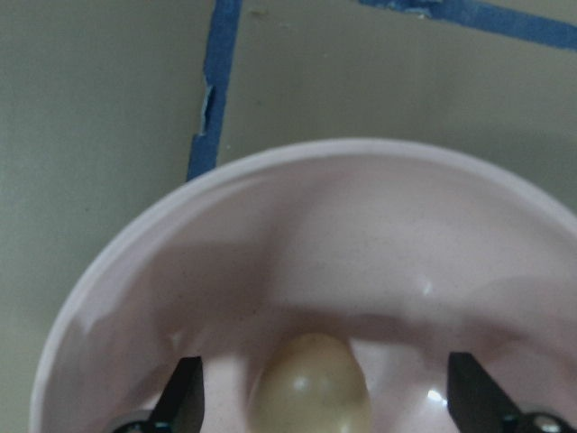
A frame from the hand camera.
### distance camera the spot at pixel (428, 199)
I'd estimate 6.0 in.

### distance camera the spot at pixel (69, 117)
I'd estimate 6.0 in.

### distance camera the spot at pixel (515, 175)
I'd estimate 6.4 in.

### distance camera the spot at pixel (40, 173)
I'd estimate 6.1 in.

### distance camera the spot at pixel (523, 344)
I'd estimate 6.3 in.

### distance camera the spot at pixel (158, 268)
I'd estimate 6.1 in.

